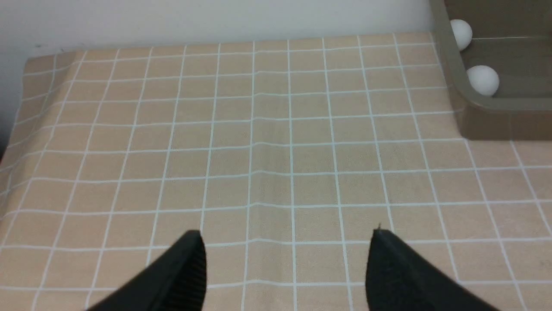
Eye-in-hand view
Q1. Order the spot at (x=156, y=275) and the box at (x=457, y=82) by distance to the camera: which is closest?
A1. the spot at (x=156, y=275)

